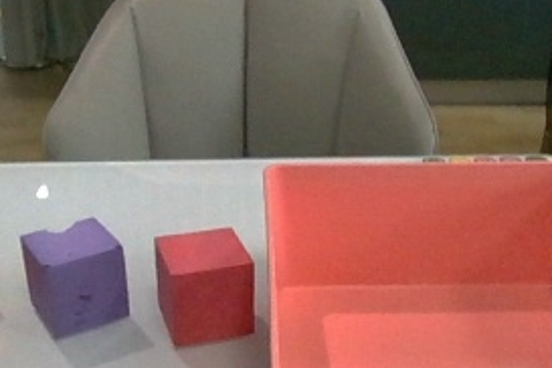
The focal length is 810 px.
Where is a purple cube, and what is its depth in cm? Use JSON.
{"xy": [75, 267], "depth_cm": 57.0}
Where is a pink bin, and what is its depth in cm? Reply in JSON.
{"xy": [494, 338], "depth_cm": 57.9}
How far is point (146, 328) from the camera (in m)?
0.604
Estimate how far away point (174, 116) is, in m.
1.085
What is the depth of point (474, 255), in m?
0.629
